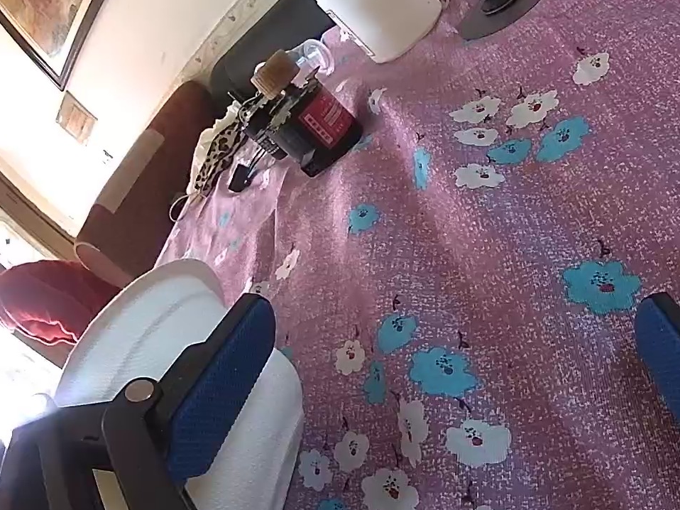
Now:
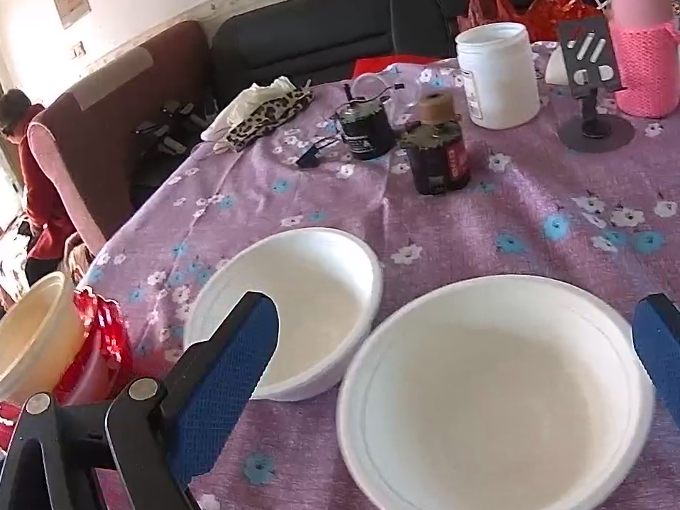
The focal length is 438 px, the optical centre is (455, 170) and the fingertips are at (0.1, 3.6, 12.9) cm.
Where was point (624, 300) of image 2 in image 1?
[495, 277]
